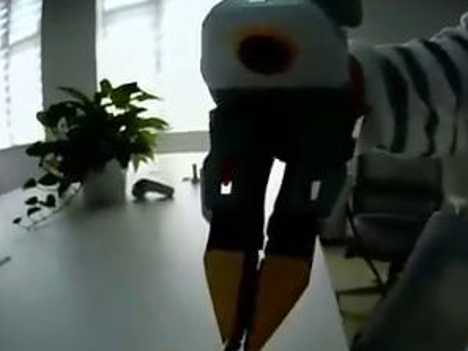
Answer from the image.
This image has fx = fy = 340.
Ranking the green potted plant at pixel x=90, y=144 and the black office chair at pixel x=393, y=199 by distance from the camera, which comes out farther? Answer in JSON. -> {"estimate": "black office chair"}
